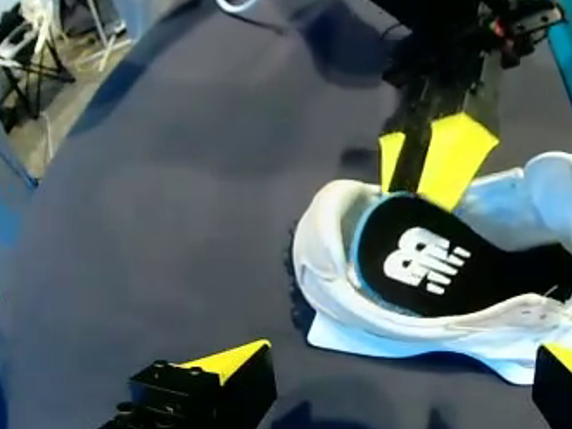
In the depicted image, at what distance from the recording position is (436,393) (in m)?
0.217

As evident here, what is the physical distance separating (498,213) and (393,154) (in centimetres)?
7.1

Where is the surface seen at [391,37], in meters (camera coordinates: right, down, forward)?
(0.125, -0.235, 0.426)

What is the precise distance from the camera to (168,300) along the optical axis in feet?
0.939

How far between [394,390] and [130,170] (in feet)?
1.062

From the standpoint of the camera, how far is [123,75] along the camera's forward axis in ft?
1.521

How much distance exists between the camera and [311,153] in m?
0.338

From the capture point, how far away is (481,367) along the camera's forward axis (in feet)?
0.717

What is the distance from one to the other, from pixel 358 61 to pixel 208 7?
0.304m

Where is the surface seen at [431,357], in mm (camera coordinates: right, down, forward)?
(98, 103, 231)

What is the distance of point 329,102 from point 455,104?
9.22 inches

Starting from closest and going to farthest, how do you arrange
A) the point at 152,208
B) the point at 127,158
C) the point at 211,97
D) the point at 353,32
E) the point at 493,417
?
the point at 493,417 < the point at 152,208 < the point at 127,158 < the point at 211,97 < the point at 353,32

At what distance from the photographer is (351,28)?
17.55 inches

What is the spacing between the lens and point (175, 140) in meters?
0.374

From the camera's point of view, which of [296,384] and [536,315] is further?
[296,384]

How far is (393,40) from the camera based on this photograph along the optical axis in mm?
423

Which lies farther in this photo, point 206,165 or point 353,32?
point 353,32

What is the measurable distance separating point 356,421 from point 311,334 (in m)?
0.069

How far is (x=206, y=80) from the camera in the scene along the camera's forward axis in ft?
1.381

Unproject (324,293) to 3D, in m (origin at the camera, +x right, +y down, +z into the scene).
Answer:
(0.019, 0.041, 0.189)

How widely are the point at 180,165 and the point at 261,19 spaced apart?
10.65 inches

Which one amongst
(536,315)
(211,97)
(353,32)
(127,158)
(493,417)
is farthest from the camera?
(353,32)

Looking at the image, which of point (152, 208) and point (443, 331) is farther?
point (152, 208)
